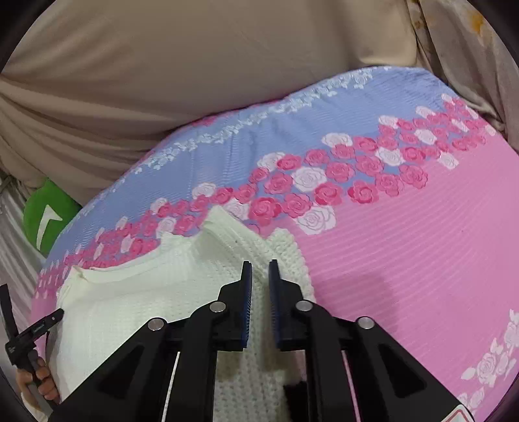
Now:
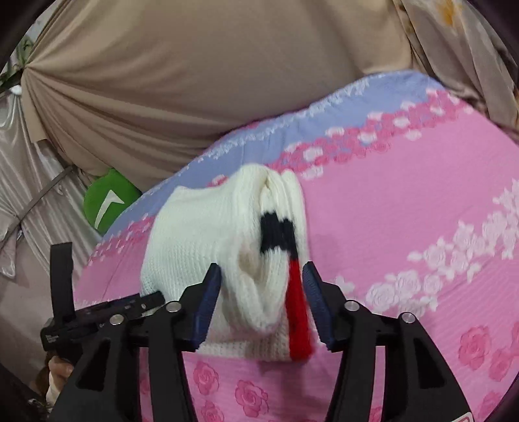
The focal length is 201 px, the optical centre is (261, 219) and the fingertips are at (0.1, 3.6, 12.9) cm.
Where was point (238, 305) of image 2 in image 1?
out of view
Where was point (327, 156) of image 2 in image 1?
[335, 184]
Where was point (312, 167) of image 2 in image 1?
[312, 204]
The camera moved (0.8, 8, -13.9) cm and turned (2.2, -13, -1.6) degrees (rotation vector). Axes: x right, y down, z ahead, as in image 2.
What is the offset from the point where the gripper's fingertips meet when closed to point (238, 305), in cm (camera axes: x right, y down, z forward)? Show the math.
Same point in image 1: out of view, so can't triangulate
Depth ≈ 12.7 cm
Right of the camera ≈ -1.6 cm
Down from the camera ≈ 5.8 cm
From the fingertips = (right, down, depth) − fingertips = (-1.6, 5.8, 12.7) − (0.1, 3.6, 12.9) = (-1.7, 2.2, -0.2) cm
Between the fingers? no
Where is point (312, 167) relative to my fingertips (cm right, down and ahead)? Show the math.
Same point in image 1: (312, 204)
Lens distortion: small
With the camera's turn undone = (312, 204) rotated by (-2.2, 13, 1.6) degrees = (365, 213)
Shift in x = 365 − 312 = 53 px
Pixels from centre = 365 − 261 = 104 px
Depth = (focal length × move right − pixels from centre × move ahead) ÷ shift = (201 × 0.8 − 104 × (-13.9)) ÷ 53 = (160.8 − (-1445.6)) ÷ 53 = 1606.4 ÷ 53 = 30.3 cm
Right of the camera ≈ 8.1 cm
Down from the camera ≈ -8.2 cm
From the fingertips = (right, down, depth) − fingertips = (8.1, -8.2, 30.3) − (0.1, 3.6, 12.9) = (8.0, -11.8, 17.4) cm
Between the fingers? no
